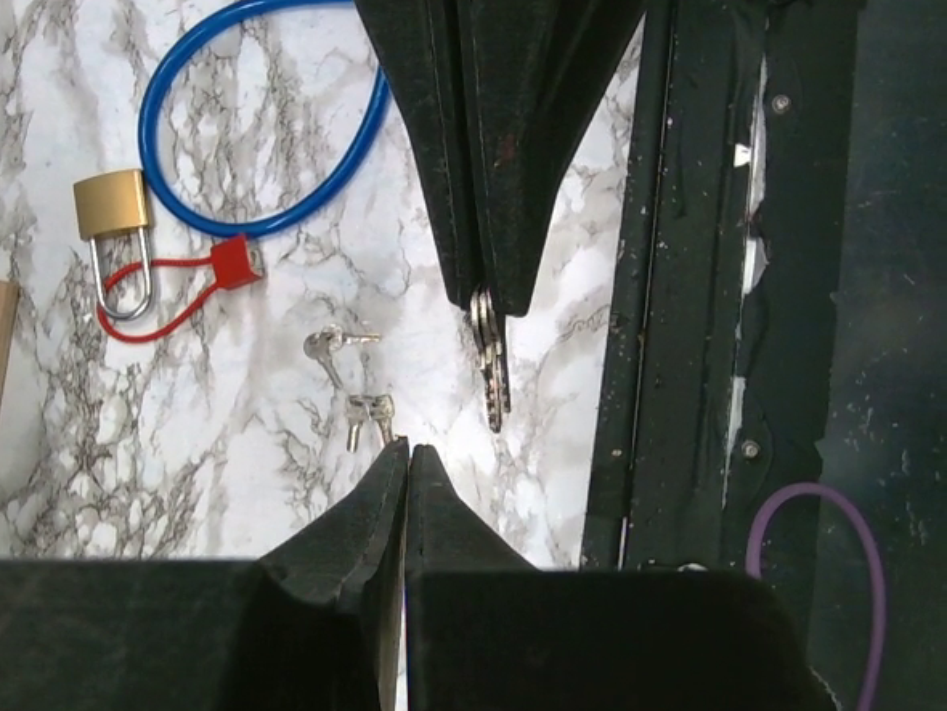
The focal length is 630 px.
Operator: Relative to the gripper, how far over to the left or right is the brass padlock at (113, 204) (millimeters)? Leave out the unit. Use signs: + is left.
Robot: 241
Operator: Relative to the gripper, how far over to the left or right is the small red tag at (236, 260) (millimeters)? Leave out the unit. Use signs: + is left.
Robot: 141
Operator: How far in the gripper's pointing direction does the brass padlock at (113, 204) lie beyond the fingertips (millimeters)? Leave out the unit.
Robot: 328
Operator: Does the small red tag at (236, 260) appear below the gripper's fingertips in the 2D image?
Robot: no
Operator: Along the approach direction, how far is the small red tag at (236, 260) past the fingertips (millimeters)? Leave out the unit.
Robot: 281
